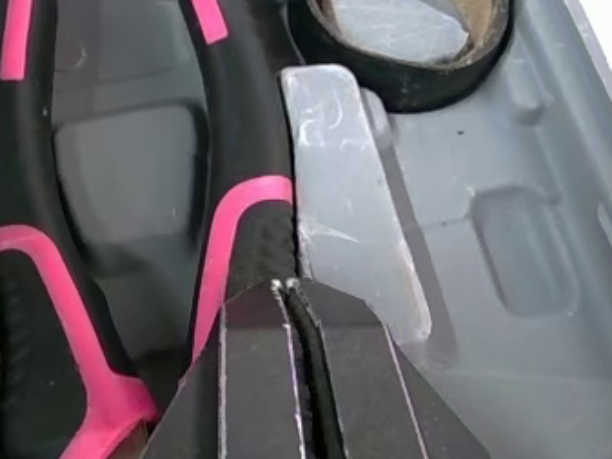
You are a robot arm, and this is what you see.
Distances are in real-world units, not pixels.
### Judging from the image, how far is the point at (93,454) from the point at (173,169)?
Approx. 0.053 m.

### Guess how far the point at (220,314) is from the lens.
Approx. 0.082 m.

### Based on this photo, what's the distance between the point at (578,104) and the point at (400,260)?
Approx. 0.044 m.

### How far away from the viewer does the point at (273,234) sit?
Approx. 0.105 m.

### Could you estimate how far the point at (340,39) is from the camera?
Approx. 0.128 m.

